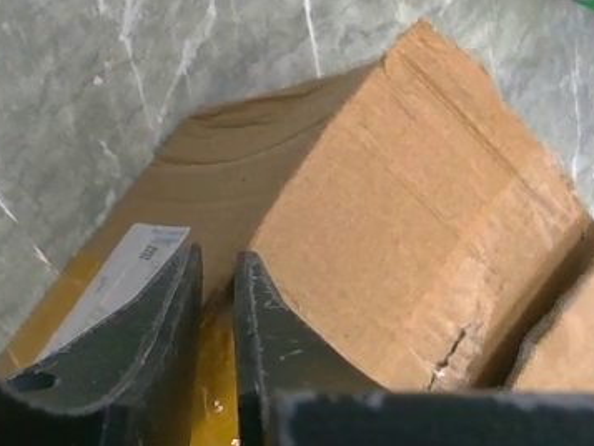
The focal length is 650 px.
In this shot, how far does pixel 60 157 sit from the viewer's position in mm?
290

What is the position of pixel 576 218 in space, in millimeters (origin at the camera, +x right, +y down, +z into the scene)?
(83, -1, 201)

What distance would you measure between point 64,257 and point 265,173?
0.165 m

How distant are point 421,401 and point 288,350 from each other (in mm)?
57

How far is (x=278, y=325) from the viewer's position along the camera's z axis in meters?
0.101

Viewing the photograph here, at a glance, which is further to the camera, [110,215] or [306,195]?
[110,215]

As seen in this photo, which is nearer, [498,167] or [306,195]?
[306,195]

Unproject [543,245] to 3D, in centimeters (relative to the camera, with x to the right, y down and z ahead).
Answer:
(7.1, 0.6, 19.5)

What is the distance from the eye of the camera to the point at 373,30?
15.04 inches

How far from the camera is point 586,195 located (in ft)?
1.697

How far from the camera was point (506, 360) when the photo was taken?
195 millimetres

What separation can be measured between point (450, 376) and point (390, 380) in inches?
4.42

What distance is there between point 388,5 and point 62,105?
0.204 meters

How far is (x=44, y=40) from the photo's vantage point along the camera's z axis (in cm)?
28.0

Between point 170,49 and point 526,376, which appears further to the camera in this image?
point 170,49

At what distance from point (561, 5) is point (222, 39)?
0.915ft

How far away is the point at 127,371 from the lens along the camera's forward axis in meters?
0.086

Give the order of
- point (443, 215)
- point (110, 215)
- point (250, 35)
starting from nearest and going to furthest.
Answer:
point (443, 215)
point (110, 215)
point (250, 35)

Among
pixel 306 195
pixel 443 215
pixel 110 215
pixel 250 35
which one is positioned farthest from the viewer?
pixel 250 35

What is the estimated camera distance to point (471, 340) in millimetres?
186

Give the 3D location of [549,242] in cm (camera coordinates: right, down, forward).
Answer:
(7.3, 0.5, 19.6)

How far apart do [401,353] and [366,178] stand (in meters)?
0.047

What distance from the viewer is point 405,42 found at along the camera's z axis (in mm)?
164
